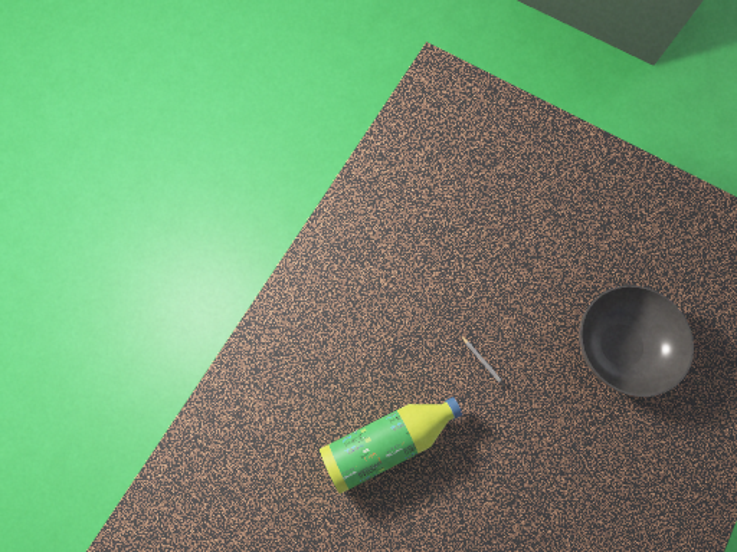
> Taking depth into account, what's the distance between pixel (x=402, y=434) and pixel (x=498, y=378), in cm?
19.0
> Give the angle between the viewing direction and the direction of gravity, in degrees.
16
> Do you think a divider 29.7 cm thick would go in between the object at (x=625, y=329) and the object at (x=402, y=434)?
no
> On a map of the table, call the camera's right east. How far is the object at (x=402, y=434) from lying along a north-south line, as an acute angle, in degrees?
63
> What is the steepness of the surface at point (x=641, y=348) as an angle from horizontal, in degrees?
3
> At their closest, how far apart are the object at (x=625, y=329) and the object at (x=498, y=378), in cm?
12.4
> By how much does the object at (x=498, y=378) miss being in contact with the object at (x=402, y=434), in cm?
8.0
